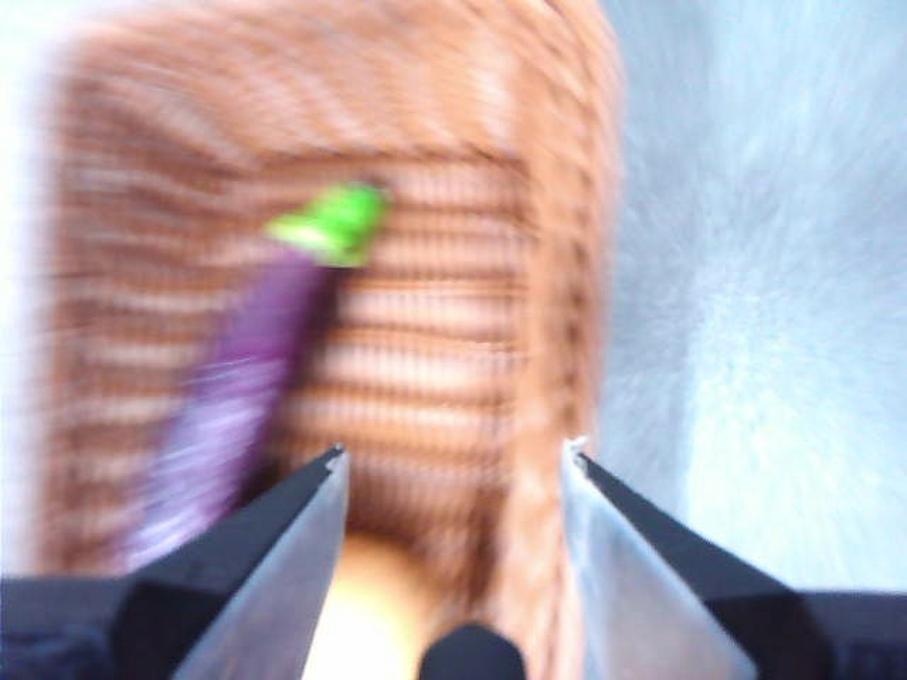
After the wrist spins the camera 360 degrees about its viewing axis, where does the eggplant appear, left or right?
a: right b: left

b: left

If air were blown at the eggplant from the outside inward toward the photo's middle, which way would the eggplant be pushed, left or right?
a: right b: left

a: right

